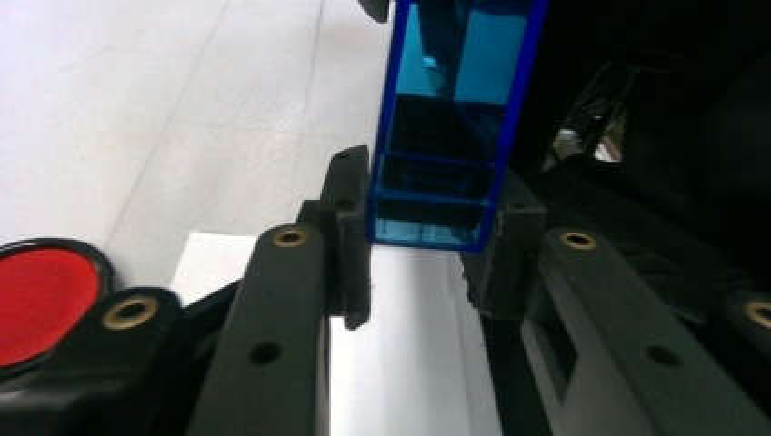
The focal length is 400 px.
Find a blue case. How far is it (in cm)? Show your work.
Location: (464, 42)
Endpoints: (382, 109), (516, 130)
Size in the image = sqrt((516 - 382)^2 + (130 - 109)^2) = 136 px
True size ≈ 3.0 cm
Distance from the camera = focal length * true size / size in the image = 400 * 3.0 / 136 = 8.8 cm
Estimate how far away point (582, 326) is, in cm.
6.2
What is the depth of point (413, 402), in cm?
18.2
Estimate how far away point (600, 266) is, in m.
0.07
